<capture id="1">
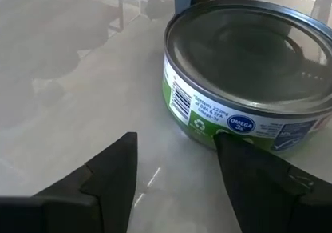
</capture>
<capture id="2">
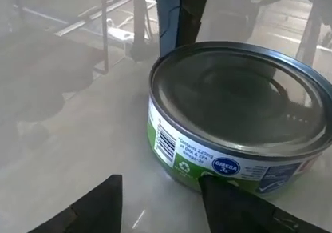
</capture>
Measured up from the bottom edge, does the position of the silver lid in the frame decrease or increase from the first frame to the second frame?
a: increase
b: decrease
b: decrease
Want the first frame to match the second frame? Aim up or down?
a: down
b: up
b: up
